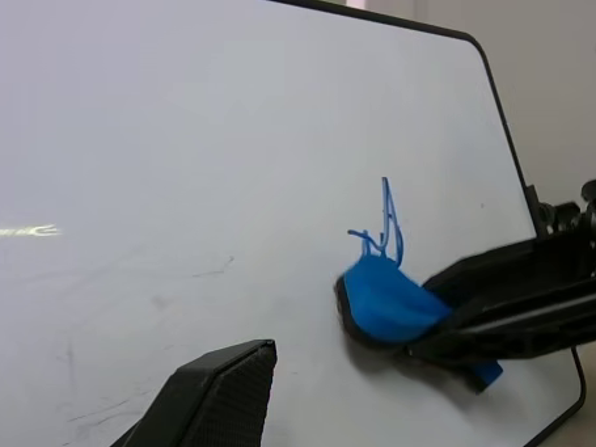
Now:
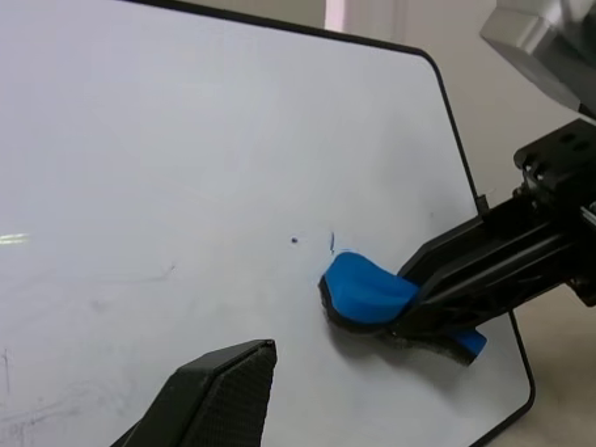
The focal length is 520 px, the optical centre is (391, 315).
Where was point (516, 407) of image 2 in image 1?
[562, 412]
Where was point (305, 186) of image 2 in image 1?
[357, 184]
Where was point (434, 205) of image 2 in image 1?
[479, 205]
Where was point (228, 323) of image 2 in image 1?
[286, 322]
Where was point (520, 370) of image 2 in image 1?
[565, 375]
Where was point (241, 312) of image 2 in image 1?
[298, 311]
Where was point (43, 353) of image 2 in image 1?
[107, 350]
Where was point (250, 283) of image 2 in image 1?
[307, 282]
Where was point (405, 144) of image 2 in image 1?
[451, 144]
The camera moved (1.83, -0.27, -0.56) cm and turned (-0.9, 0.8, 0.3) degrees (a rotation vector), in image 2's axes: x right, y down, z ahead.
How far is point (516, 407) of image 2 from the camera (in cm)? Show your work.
Same point in image 1: (562, 412)
Lens distortion: small
Corrected for the turn = (562, 412) rotated by (0.9, -0.8, -0.3) degrees = (554, 402)
Parallax in x = 554 - 516 = 38 px
Pixels from centre = 554 - 391 = 163 px
Depth = (focal length * move right - pixels from centre * move ahead) / parallax = (520 * 1.83 - 163 * (-0.56)) / 38 = (951.6 - (-91.28)) / 38 = 1042.88 / 38 = 27.4 cm
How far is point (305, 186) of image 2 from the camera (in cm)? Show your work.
Same point in image 1: (357, 184)
Lens distortion: small
Corrected for the turn = (357, 184) rotated by (0.9, -0.8, -0.3) degrees = (349, 175)
Parallax in x = 349 - 305 = 44 px
Pixels from centre = 349 - 391 = -42 px
Depth = (focal length * move right - pixels from centre * move ahead) / parallax = (520 * 1.83 - (-42) * (-0.56)) / 44 = (951.6 - 23.52) / 44 = 928.08 / 44 = 21.1 cm
